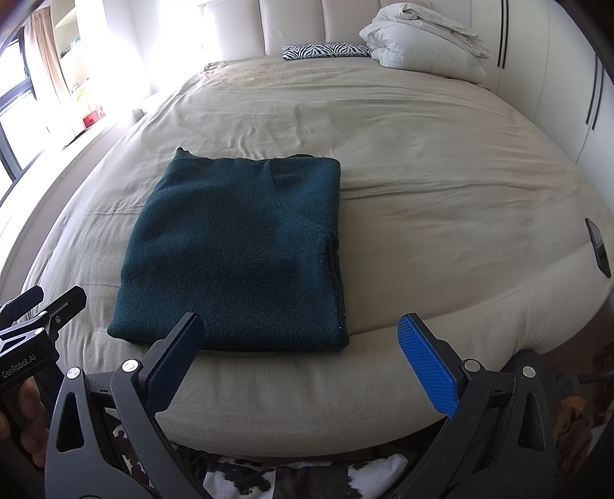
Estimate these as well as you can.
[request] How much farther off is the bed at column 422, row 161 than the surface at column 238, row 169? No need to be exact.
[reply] Relative to the camera, the bed at column 422, row 161 is deeper than the surface at column 238, row 169 by 80 mm.
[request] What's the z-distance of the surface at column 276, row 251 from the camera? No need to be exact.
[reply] By my estimate, the surface at column 276, row 251 is 250 mm from the camera.
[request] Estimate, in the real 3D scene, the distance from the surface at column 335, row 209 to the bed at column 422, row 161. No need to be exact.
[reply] The real-world distance between the surface at column 335, row 209 and the bed at column 422, row 161 is approximately 266 mm.
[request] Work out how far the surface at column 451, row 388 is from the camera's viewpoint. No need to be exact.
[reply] From the lens, the surface at column 451, row 388 is about 58 mm away.
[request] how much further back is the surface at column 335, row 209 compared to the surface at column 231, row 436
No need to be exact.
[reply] The surface at column 335, row 209 is farther from the camera than the surface at column 231, row 436 by 130 mm.
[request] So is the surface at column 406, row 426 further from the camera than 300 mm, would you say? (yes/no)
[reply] no
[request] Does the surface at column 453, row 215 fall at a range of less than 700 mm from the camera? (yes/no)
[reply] yes
